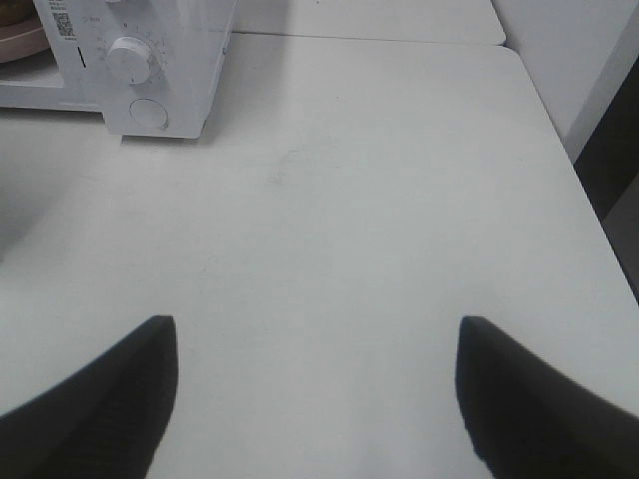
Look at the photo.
Operator: Fingertips to the microwave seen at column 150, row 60: how far? Round it. Don't use digits.
Robot: Thirty-nine centimetres.
